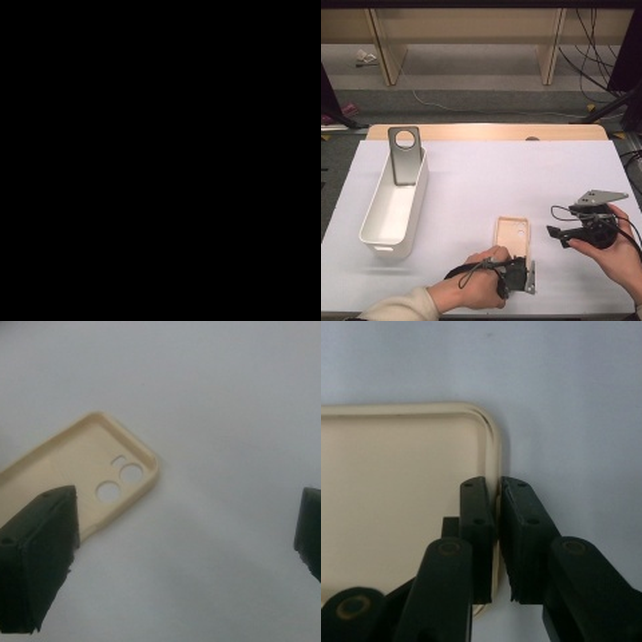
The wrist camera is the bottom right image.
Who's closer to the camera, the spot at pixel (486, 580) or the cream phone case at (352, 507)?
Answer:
the spot at pixel (486, 580)
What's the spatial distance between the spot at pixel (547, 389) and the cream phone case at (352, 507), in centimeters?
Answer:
approximately 9.1 cm
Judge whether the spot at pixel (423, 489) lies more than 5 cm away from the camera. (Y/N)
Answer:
Y
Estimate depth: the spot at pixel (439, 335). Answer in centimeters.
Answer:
approximately 12.0 cm
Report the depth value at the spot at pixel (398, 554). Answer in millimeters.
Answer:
approximately 113 mm
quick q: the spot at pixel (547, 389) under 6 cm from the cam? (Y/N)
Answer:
N
